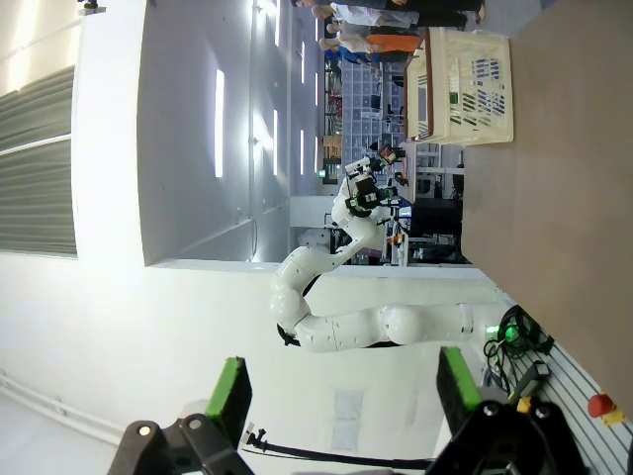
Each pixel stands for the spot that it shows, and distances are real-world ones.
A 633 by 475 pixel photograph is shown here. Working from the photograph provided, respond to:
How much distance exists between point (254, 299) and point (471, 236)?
38.59 inches

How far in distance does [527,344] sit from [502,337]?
0.097 metres

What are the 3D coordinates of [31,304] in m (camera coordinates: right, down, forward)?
(-1.980, 0.402, 2.024)

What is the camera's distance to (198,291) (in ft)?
5.482

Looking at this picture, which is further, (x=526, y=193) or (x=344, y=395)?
(x=344, y=395)

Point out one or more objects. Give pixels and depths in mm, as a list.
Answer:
- Shopping basket [465,83]: 613 mm

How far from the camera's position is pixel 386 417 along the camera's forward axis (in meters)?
1.584

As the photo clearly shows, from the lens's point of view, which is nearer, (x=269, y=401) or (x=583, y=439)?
(x=583, y=439)

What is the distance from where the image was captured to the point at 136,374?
1851 mm

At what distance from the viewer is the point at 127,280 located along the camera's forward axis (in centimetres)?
179.4

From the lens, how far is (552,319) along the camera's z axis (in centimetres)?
51.7

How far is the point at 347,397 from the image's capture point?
5.228ft

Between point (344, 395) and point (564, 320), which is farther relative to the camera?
point (344, 395)

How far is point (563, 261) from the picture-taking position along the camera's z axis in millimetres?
495

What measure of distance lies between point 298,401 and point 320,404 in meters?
0.112

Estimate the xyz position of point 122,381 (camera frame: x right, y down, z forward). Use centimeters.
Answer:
(-112.6, 81.1, 189.1)

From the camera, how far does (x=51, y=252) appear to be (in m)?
1.996

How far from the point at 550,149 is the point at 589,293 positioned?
27.0 cm
